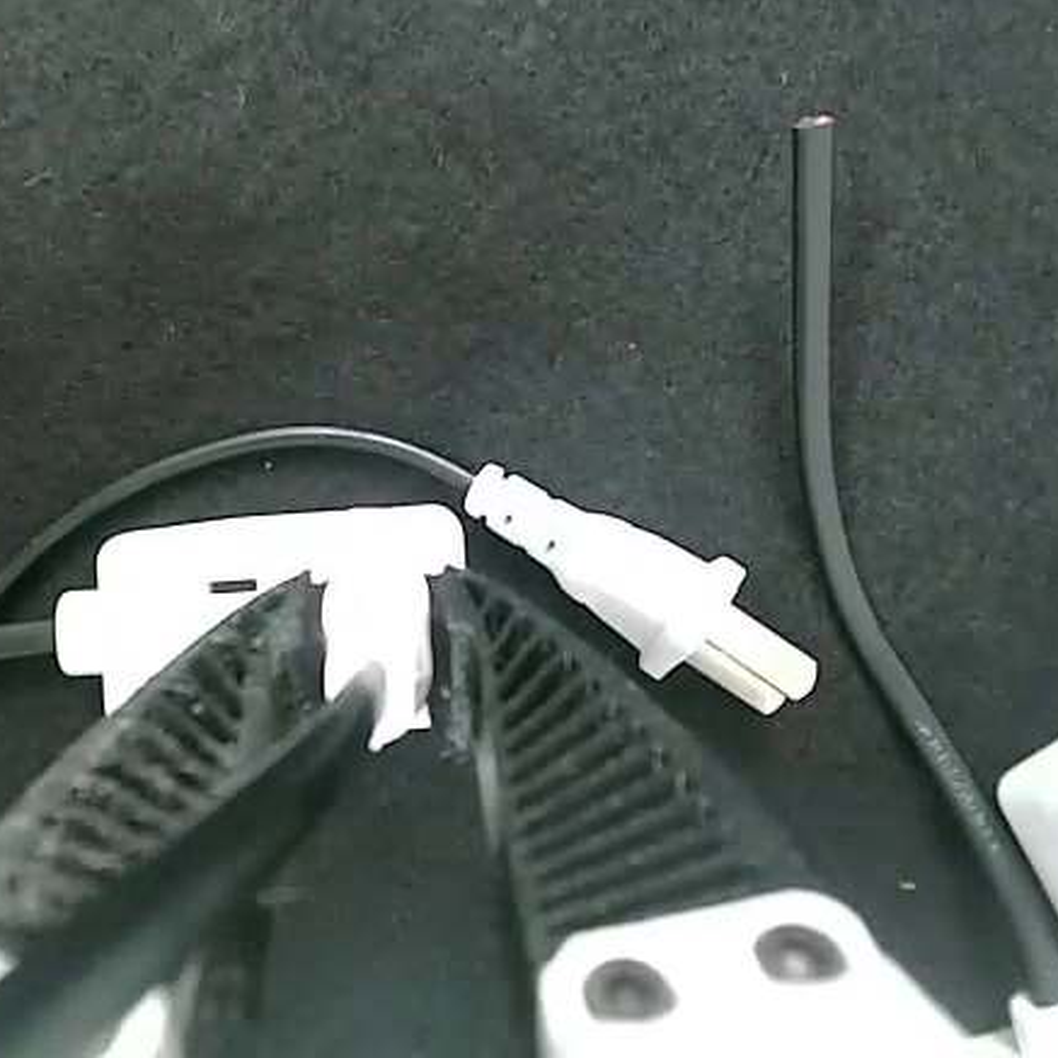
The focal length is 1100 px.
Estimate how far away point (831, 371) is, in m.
0.17
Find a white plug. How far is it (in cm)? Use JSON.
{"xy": [645, 584], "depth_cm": 15.0}
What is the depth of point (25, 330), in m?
0.16
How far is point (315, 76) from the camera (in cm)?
16.4
